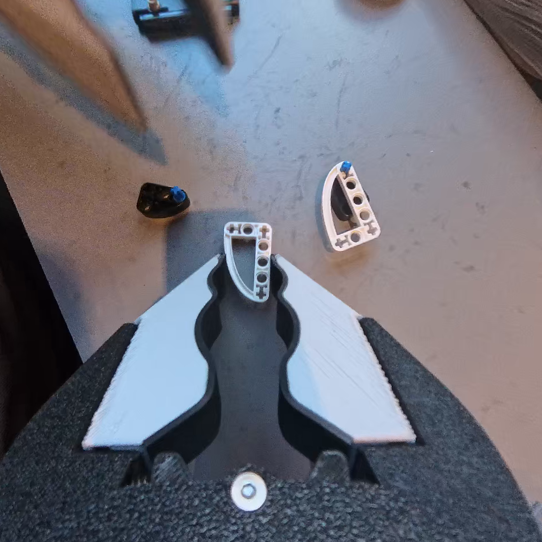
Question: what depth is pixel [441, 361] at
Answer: 15.3 cm

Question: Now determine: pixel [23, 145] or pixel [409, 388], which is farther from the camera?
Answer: pixel [23, 145]

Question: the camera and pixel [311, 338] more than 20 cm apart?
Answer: no

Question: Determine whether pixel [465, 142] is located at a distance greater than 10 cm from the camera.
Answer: yes

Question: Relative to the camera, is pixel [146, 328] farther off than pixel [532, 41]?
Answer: no

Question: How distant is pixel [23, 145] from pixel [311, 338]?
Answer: 18.3 cm

